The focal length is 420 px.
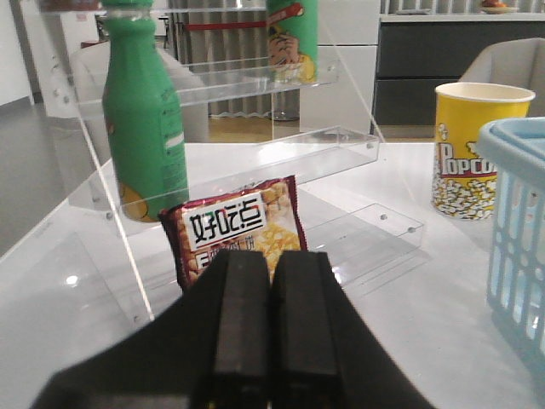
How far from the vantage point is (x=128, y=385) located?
0.202 ft

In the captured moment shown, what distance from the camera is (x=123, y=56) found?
34.4cm

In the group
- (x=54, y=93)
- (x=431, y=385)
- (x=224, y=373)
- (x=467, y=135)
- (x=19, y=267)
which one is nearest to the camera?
(x=224, y=373)

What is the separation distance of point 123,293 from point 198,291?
40.3 centimetres

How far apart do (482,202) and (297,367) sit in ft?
1.937

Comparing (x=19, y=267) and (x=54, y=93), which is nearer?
(x=54, y=93)

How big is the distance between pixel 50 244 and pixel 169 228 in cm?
28.5

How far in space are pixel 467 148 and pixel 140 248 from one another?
0.449 m

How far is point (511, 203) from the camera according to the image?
0.354 metres

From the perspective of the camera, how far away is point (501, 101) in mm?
515

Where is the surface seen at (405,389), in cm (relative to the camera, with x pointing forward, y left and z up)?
(6.9, -2.2, -3.3)

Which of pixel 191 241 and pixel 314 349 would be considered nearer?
pixel 314 349

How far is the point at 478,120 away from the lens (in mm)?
534

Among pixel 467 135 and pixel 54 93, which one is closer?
pixel 54 93

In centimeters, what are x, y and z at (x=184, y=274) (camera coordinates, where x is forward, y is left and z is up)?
(36.2, 7.7, -7.7)

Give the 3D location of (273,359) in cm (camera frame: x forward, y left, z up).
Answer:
(7.5, 0.0, -3.1)

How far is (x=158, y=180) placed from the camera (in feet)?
1.230

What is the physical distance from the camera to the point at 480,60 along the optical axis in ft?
5.136

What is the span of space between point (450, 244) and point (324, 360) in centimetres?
52.3

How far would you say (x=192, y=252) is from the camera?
359mm

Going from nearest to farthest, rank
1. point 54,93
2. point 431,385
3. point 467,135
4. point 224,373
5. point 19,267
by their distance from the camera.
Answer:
point 224,373, point 431,385, point 54,93, point 19,267, point 467,135

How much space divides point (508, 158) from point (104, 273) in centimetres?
43.3

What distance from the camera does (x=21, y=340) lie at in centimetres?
39.2
